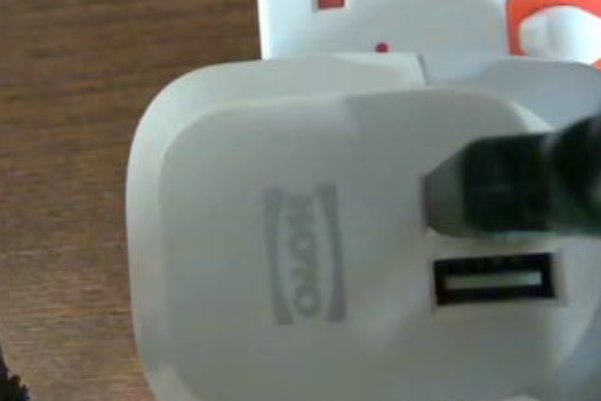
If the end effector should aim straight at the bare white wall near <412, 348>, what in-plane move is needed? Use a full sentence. I can't see the bare white wall here.
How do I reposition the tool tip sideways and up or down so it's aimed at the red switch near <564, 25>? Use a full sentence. In the plane normal to the approach direction, the tool must move to align with the red switch near <564, 25> by 0.049 metres right and 0.046 metres up.
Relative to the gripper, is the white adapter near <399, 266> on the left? no
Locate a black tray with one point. I don't see any black tray in this image.
